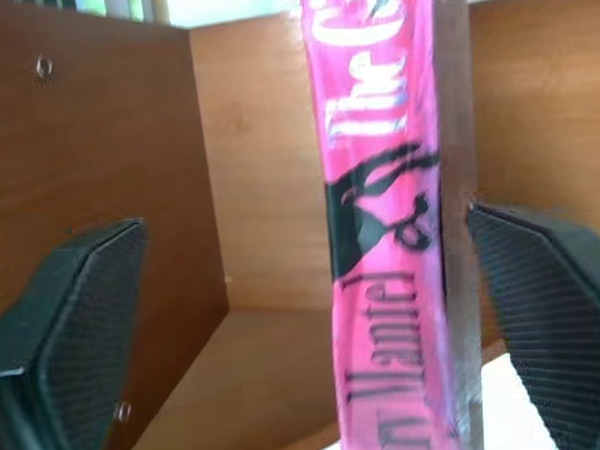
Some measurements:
true distance pixel (398, 71) to pixel (595, 261) = 5.0cm
pixel (378, 318) distance from lens = 11.9cm
pixel (398, 71) camera range = 10.4cm
